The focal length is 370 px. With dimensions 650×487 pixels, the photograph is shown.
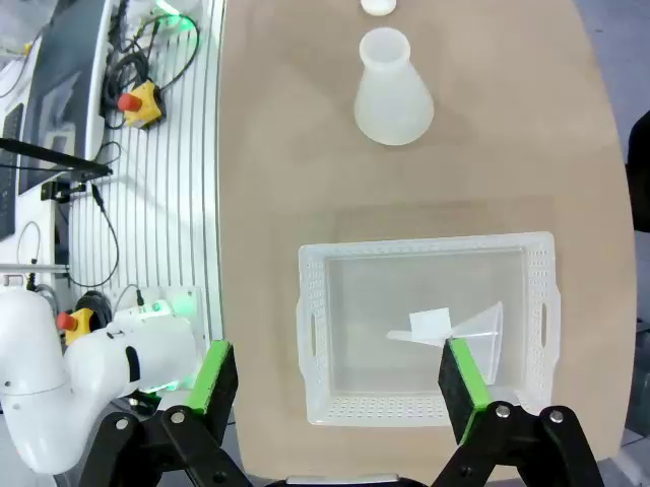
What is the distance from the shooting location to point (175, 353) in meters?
0.604

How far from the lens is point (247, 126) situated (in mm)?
516

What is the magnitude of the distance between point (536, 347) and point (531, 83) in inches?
14.06

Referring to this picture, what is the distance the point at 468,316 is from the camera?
1.452 ft

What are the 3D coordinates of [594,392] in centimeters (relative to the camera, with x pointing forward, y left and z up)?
(39.8, -37.9, -20.3)

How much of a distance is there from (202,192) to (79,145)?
360 millimetres

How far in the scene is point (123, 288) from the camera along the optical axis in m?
0.719

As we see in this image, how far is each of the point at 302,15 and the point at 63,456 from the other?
2.421 ft

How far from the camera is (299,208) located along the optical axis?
495 mm

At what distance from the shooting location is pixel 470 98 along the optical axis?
0.447 metres

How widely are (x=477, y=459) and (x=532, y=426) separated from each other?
0.024 metres

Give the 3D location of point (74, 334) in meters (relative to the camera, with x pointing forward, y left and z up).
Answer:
(0.659, 0.556, -0.185)

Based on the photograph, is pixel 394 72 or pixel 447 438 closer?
pixel 394 72

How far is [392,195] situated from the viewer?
468 millimetres

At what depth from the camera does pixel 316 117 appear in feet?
1.617

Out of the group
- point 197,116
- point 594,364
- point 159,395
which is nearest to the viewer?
point 594,364

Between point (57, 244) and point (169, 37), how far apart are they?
580mm

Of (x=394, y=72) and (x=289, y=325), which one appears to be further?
(x=289, y=325)

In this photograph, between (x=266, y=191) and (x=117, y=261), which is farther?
(x=117, y=261)

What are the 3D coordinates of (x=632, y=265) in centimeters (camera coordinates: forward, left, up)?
(39.2, -42.9, -2.2)

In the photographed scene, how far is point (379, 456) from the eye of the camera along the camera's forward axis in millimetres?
459

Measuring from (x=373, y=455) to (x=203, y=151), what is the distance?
0.620 metres

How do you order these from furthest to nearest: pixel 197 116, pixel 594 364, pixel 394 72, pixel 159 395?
pixel 197 116
pixel 159 395
pixel 594 364
pixel 394 72
